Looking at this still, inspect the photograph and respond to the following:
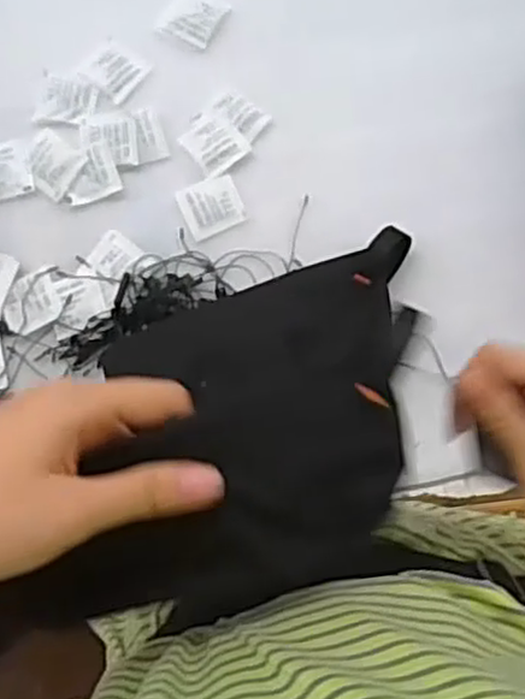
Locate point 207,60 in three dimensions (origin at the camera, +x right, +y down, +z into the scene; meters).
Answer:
(-0.041, -0.214, 0.578)

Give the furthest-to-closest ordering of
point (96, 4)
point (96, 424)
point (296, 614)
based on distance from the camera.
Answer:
1. point (96, 4)
2. point (296, 614)
3. point (96, 424)

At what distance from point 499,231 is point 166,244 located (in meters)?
0.236

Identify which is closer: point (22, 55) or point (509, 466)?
point (509, 466)

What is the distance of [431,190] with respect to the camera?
1.821 ft

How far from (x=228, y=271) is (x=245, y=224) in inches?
1.41

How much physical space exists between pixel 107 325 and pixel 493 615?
0.324 meters

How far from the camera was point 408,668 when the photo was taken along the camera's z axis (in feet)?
0.984

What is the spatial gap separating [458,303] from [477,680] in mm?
304

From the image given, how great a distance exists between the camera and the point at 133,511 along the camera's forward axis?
0.318 m

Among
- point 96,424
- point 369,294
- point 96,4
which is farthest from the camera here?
point 96,4

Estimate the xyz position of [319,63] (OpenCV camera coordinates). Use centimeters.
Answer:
(4.2, -21.1, 56.9)

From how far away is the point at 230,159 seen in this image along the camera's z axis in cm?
56.9

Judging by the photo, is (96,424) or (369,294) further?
(369,294)

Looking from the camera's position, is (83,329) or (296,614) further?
(83,329)

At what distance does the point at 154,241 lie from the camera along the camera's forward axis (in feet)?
1.875

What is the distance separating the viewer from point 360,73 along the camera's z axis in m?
0.567

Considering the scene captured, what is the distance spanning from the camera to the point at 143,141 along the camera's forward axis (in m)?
0.576

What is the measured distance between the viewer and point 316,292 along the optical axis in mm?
536

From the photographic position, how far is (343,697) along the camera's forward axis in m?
0.292

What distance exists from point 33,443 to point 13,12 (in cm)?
42.8

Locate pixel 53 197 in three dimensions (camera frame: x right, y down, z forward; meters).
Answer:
(-0.148, -0.110, 0.583)

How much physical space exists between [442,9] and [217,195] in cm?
21.9
